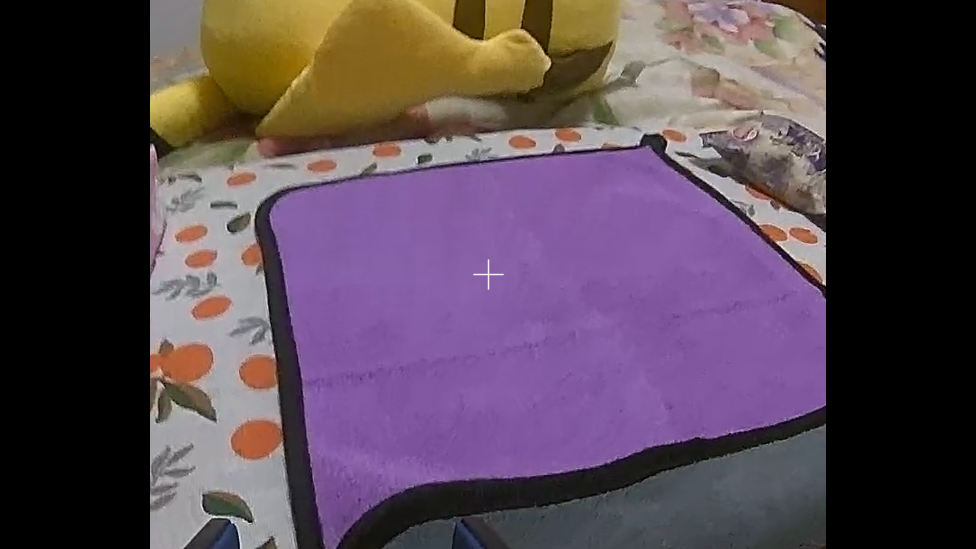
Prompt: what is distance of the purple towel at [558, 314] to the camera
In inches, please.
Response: approximately 12.3 inches

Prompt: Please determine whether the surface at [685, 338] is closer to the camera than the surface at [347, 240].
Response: yes

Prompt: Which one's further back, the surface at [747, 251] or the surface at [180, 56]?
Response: the surface at [180, 56]

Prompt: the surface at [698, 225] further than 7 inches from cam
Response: yes

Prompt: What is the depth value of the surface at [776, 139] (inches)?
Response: approximately 18.1 inches

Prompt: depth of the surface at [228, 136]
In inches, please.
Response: approximately 21.7 inches

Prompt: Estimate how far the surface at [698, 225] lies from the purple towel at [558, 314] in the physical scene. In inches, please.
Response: approximately 5.5 inches

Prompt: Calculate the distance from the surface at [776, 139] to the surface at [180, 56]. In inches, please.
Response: approximately 28.2 inches

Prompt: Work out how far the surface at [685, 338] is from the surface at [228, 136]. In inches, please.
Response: approximately 16.8 inches

